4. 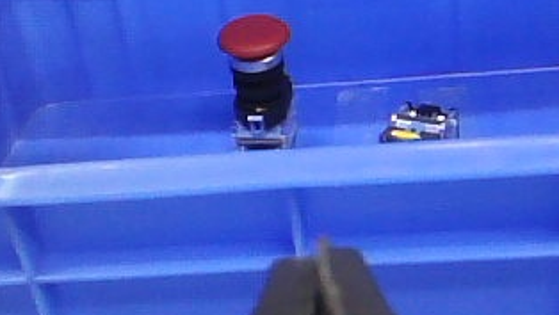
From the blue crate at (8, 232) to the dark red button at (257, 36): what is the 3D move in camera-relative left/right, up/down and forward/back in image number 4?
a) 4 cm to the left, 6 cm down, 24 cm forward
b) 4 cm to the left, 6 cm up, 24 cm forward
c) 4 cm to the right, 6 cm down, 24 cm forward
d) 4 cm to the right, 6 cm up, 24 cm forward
d)
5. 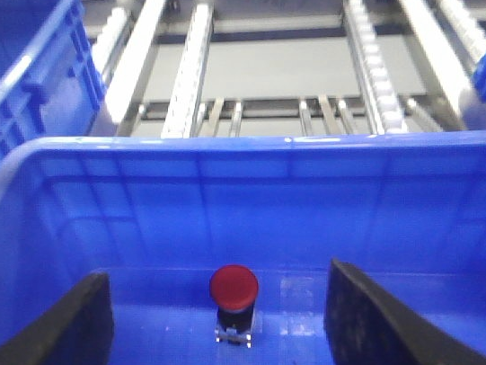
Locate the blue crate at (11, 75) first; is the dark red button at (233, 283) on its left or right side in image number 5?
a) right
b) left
a)
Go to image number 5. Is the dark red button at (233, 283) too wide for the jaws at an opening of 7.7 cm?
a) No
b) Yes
a)
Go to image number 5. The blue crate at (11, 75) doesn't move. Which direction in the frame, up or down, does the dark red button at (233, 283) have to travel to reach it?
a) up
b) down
a)
